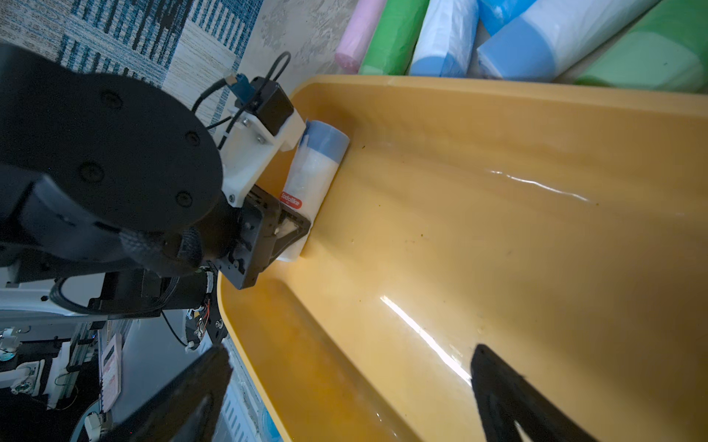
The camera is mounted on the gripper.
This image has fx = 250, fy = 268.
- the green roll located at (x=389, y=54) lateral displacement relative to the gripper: 1.5 in right
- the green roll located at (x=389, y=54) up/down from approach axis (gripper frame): 4.5 in up
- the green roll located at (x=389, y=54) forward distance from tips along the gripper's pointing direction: 8.7 in
